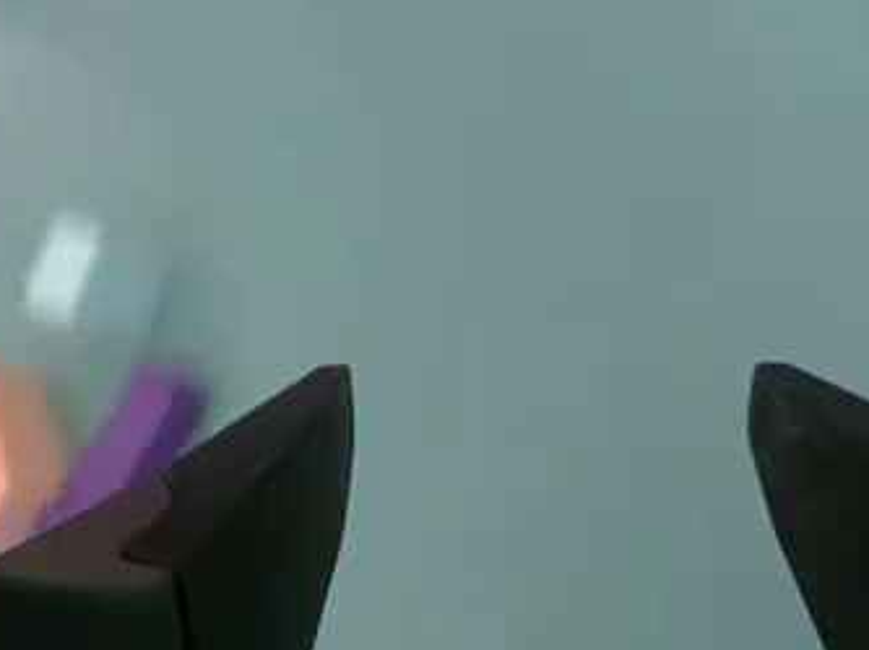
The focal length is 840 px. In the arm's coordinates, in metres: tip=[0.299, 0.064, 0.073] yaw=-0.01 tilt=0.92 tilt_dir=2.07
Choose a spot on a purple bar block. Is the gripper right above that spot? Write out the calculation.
Purple bar block: pixel (154, 419)
Where the gripper would land: (726, 476)
Error right in the image ≈ -0.164 m
Error up in the image ≈ 0.026 m
Image right, in the arm's axes = (cos(yaw), sin(yaw)) = (cos(-0.01), sin(-0.01)) = (1.000, -0.010)
Image up, in the arm's axes = (-sin(yaw), cos(yaw)) = (0.010, 1.000)
Move = error right · image right + error up · image up = -0.164 · (1.000, -0.010) + 0.026 · (0.010, 1.000) = (-0.164, 0.028) m
Goal = tip + move = (0.299, 0.064) + (-0.164, 0.028) = (0.135, 0.092) m
Length of the move = √((-0.164)² + 0.028²) = 0.166 m
Lined up (within 0.02 m)? 0.166 ≥ 0.02, so no
